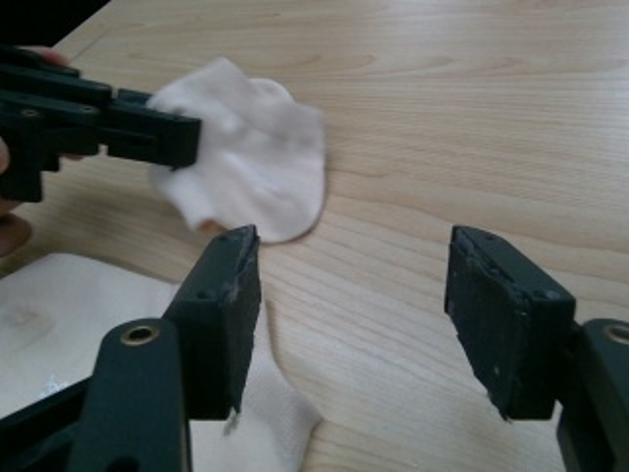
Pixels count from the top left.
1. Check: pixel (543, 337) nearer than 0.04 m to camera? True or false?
False
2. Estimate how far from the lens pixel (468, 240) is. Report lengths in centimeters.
Around 9.6 cm
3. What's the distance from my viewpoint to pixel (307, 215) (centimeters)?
Around 20.3 cm
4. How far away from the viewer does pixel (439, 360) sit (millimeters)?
Around 147 mm
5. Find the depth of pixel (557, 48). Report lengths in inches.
Around 8.7 in
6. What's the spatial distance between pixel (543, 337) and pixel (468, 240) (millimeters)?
Around 29 mm
